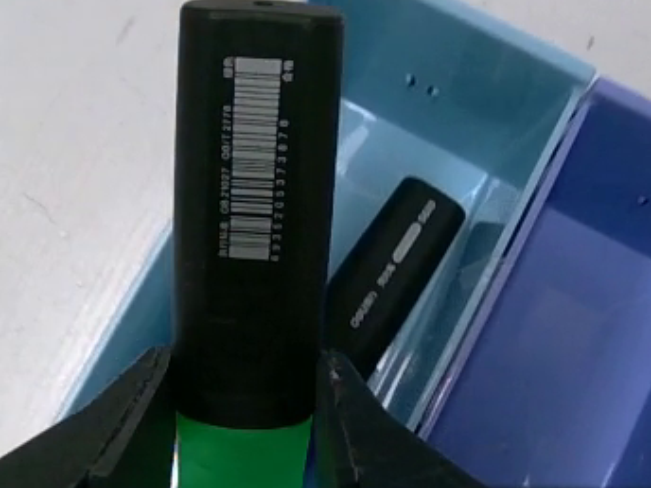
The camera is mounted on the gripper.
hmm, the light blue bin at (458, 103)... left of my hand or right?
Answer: For the light blue bin at (458, 103), it's right.
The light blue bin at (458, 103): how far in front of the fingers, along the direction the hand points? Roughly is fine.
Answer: 99 mm ahead.
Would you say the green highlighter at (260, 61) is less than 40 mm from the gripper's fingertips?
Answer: no
